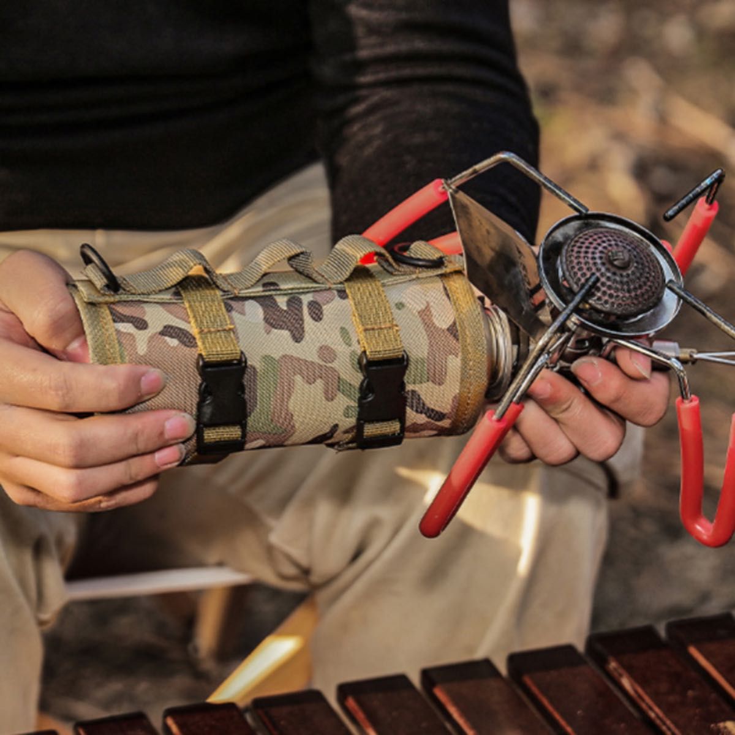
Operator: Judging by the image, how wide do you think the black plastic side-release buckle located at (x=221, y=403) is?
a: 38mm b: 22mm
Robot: b
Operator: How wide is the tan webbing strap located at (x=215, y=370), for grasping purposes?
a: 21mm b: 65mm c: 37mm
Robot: a
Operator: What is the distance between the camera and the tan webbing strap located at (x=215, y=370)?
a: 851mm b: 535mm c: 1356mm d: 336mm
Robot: a
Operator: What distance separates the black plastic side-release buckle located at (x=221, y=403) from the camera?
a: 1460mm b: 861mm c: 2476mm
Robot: b
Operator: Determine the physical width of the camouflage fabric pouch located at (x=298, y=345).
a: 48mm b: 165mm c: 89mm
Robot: c
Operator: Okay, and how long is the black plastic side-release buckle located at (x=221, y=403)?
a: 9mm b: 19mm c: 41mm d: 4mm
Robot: c
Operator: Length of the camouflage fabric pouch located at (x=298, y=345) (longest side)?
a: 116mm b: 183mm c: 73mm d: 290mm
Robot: b
